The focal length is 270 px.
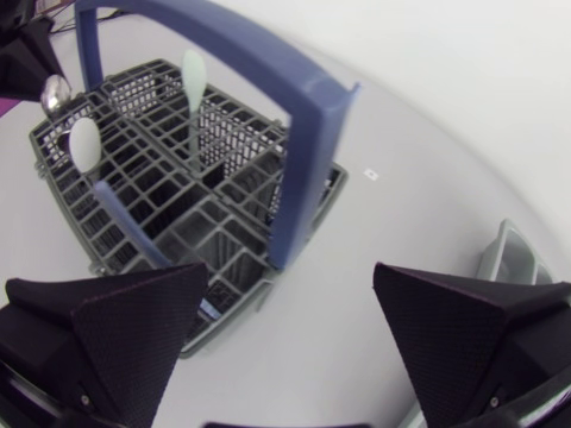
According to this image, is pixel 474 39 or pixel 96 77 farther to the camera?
pixel 474 39

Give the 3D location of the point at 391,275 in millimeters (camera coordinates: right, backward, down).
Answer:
(36, -85, 21)

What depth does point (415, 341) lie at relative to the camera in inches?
2.73

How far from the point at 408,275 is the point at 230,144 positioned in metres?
0.137

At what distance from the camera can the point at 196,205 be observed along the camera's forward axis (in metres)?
0.138

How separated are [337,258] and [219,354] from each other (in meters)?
0.150

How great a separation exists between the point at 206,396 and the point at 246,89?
41.7 centimetres

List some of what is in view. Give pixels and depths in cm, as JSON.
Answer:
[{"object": "organizer", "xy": [509, 252], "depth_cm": 29.6}]

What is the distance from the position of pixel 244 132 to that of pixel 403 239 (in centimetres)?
23.1

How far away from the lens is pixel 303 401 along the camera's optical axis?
0.632 feet

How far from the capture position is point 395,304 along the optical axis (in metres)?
0.083

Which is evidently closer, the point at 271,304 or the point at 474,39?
the point at 271,304

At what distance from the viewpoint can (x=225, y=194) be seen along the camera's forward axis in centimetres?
14.7

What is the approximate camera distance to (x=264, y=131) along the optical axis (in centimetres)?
17.8

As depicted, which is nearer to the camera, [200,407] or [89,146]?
[89,146]

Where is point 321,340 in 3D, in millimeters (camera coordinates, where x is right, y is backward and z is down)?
(32, -226, 116)

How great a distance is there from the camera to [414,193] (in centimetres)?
35.3

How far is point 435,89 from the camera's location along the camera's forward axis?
0.448 metres
